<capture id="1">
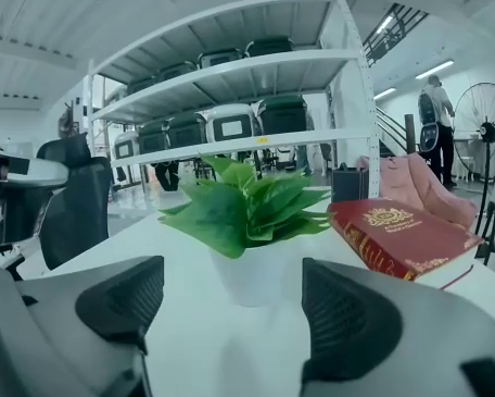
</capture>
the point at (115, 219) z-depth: 1.149 metres
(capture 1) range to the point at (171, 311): 0.197 metres
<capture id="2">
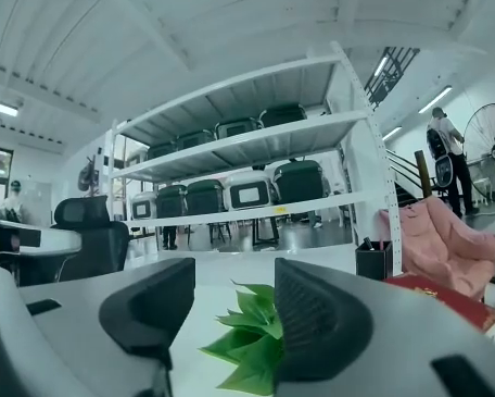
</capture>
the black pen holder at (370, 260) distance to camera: 0.386 metres
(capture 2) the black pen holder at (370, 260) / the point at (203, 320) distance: 0.468 metres
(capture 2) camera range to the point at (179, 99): 1.018 metres
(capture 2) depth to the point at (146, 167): 1.059 metres
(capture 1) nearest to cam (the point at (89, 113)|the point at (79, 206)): the point at (79, 206)
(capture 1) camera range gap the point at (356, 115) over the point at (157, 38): 0.335 metres
